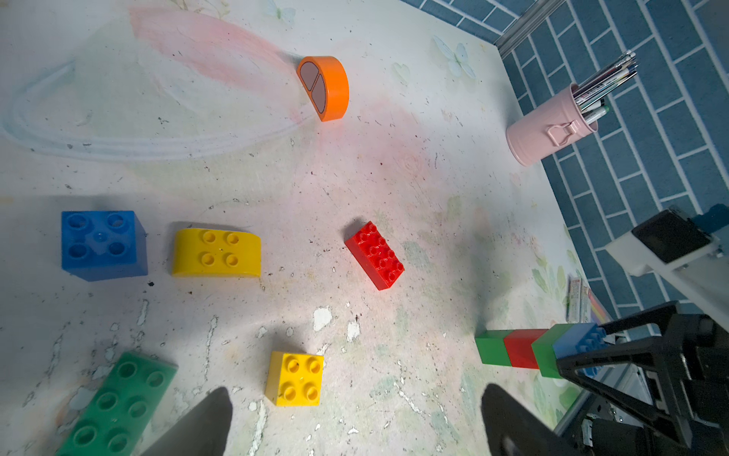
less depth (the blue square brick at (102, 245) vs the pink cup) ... the blue square brick
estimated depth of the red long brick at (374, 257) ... 0.27 m
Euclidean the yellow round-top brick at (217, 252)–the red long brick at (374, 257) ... 0.14 m
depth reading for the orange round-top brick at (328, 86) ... 0.27 m
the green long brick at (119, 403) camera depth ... 0.15 m
